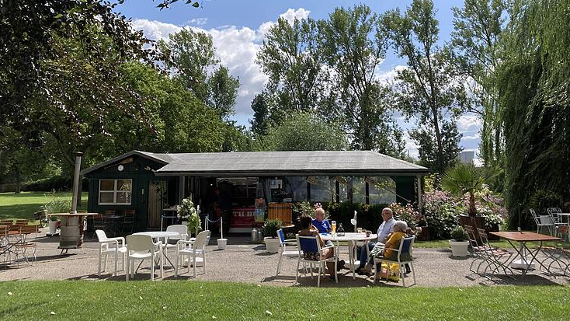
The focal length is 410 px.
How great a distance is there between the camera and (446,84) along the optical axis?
3443cm

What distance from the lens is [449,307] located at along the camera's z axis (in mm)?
5267

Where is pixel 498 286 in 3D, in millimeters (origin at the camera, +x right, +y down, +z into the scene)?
(3452, 2037, 6734)

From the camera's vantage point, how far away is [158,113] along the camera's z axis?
2662cm

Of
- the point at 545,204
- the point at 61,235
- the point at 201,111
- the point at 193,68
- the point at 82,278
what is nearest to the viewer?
the point at 82,278

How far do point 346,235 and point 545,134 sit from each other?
10.7 meters

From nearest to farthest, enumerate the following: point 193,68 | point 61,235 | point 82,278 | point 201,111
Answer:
point 82,278, point 61,235, point 201,111, point 193,68

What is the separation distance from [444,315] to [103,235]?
6.92m

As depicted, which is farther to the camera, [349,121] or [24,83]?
[349,121]

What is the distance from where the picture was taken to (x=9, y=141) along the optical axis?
18.6 feet

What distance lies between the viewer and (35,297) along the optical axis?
20.0 ft

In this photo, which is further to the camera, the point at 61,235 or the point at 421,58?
the point at 421,58

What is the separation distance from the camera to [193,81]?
692 cm

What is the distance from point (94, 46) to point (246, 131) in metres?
42.7

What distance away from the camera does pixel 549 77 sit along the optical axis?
36.8 ft

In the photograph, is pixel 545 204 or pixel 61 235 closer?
pixel 61 235

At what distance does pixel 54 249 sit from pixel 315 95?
98.9ft

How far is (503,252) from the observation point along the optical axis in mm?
8375

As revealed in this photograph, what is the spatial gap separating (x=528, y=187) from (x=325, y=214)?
7.73 metres

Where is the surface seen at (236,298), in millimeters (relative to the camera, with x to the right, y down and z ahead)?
(-691, 1954, 5878)

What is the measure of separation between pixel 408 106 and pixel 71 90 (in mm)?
32825

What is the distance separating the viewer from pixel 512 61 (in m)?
14.6

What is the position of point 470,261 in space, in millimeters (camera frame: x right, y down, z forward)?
(4212, 2286, 9407)
